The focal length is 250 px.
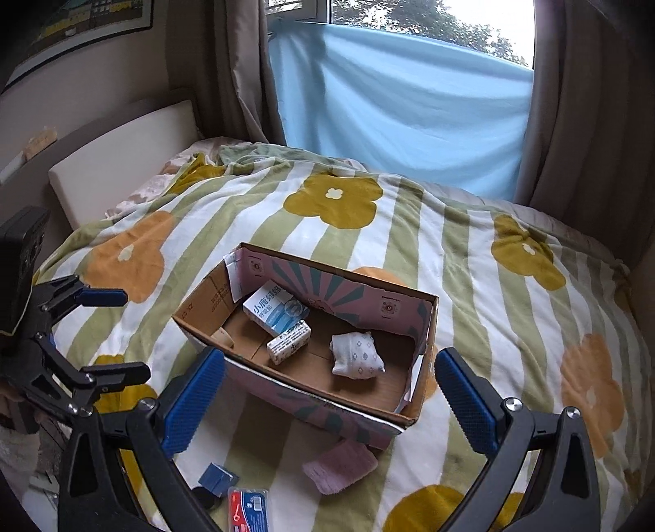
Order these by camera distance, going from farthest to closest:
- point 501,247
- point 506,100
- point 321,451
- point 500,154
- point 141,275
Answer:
point 500,154 → point 506,100 → point 501,247 → point 141,275 → point 321,451

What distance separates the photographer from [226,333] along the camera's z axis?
1.137ft

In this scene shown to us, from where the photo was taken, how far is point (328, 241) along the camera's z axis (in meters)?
0.52

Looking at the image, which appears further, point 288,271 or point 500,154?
point 500,154

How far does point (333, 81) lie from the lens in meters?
0.80

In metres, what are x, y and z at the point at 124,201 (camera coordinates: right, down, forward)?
(-0.683, -0.264, 0.606)

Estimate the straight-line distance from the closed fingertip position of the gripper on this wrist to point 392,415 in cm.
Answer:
12.6

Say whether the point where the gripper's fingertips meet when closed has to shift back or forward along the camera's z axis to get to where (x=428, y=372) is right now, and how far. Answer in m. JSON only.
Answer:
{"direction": "forward", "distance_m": 0.100}

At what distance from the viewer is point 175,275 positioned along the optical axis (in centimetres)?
44.7

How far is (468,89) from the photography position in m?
0.62

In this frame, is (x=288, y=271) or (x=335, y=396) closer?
(x=335, y=396)

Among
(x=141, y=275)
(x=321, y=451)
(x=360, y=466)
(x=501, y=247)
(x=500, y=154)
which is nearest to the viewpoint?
(x=360, y=466)

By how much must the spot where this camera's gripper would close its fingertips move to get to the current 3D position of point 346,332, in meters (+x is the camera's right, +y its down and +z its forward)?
(0.027, 0.044, 0.249)

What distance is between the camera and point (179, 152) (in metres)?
0.79

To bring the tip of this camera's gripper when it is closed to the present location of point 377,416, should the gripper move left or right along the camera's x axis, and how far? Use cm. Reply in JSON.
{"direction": "right", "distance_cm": 4.4}

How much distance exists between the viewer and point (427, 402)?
29.4cm

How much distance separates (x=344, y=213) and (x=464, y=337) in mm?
395

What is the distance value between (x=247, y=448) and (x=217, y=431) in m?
0.05

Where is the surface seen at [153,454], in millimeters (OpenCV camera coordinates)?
(-47, 47, 43)

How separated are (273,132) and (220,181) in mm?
533

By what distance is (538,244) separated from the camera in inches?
21.07

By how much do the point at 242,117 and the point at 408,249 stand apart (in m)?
0.90

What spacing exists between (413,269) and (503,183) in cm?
76.0

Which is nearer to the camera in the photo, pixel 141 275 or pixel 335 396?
pixel 335 396

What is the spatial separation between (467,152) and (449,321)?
2.625 feet

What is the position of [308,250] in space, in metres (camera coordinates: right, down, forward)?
(-0.037, -0.057, 0.493)

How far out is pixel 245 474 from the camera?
0.24 m
